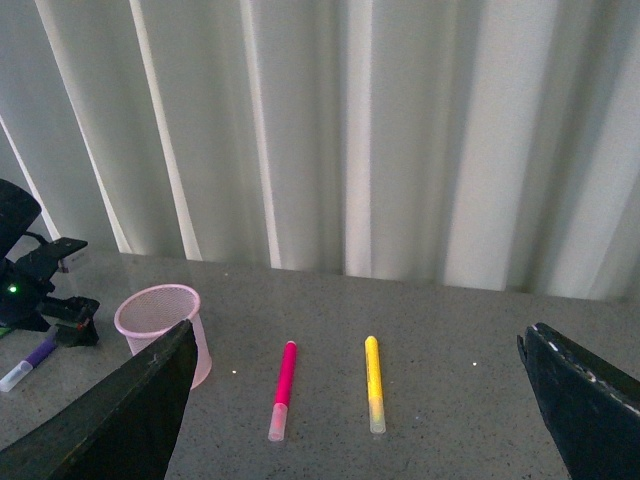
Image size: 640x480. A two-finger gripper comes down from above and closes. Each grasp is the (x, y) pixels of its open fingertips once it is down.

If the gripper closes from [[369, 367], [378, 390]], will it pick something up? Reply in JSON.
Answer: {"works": false, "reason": "too_narrow"}

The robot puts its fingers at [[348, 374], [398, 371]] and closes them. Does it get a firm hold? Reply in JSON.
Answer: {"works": true}

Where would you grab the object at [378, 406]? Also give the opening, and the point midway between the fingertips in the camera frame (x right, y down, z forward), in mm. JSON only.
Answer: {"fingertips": [[358, 378], [389, 379]], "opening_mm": 36, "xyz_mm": [63, 158, 469]}

